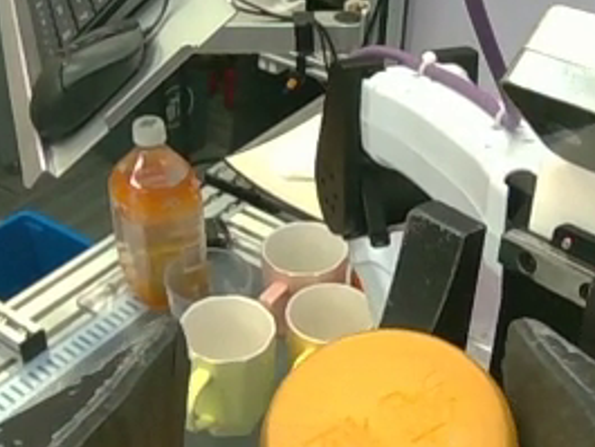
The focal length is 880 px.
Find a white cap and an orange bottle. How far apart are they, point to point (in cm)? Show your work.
White cap: pixel (149, 129), depth ≈ 85.0 cm
Orange bottle: pixel (158, 227), depth ≈ 87.1 cm
Offset across the image ≈ 9.6 cm
Depth offset = 87.1 − 85.0 = 2.1 cm
Straight-line distance = √(offset across the image² + depth offset²) = √(9.6² + 2.1²) = 9.8 cm
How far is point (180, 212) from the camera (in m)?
0.87
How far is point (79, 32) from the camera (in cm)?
66.6
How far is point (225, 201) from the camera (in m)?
1.10
